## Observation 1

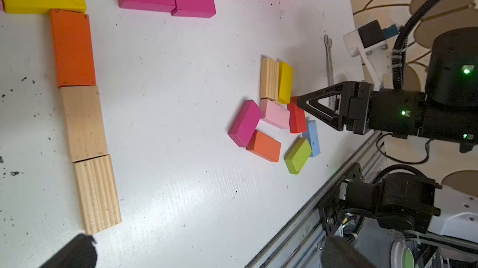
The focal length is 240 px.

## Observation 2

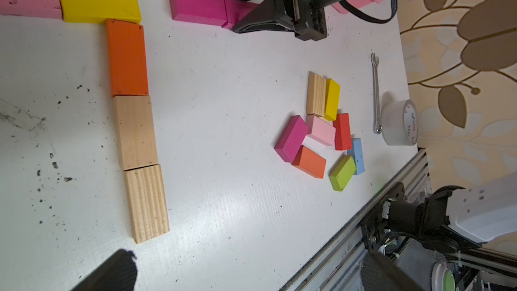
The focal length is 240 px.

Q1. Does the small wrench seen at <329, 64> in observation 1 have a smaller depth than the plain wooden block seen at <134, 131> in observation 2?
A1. No.

